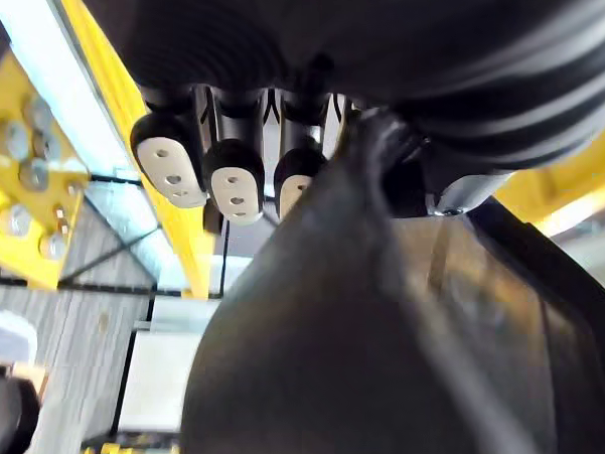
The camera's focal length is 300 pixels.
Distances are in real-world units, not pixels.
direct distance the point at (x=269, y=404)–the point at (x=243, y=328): 0.016 m
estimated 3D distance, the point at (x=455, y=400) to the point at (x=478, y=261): 0.036 m
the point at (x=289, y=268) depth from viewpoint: 0.072 m
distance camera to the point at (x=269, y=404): 0.060 m
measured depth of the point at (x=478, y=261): 0.075 m
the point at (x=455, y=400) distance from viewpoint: 0.052 m
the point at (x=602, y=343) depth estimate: 0.062 m
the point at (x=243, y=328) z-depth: 0.069 m
